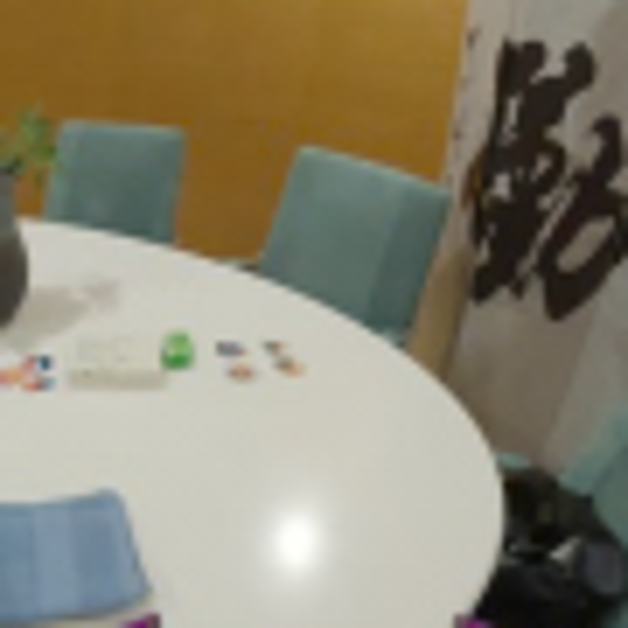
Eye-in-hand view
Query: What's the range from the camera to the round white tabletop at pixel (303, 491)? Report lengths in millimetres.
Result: 753
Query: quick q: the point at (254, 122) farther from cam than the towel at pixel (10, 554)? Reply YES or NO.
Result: YES.
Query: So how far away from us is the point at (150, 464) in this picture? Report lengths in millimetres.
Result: 763
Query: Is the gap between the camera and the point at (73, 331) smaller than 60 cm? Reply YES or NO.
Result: NO.
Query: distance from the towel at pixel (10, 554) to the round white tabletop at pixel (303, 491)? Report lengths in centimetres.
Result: 37.1
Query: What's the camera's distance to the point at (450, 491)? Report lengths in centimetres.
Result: 79.1
